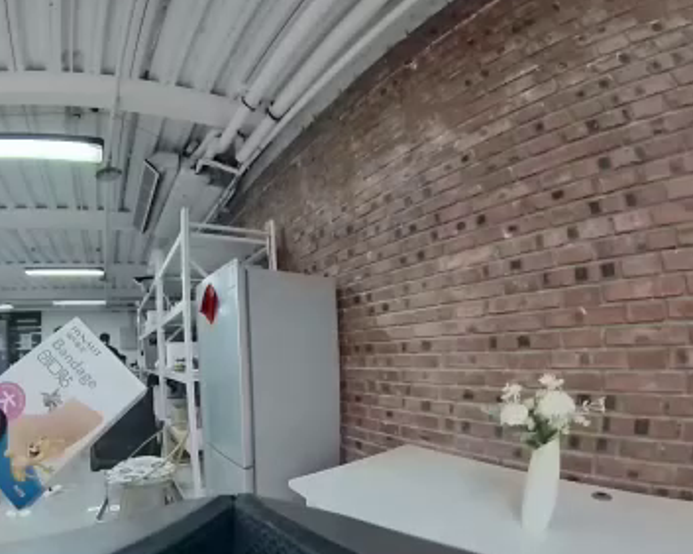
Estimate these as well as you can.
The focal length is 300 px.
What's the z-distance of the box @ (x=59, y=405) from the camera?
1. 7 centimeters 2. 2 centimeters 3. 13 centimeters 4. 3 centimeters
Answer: 3.
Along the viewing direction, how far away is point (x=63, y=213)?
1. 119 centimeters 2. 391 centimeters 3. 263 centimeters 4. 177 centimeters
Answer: 3.
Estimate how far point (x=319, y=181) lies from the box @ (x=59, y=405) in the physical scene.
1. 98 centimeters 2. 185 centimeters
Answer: 2.
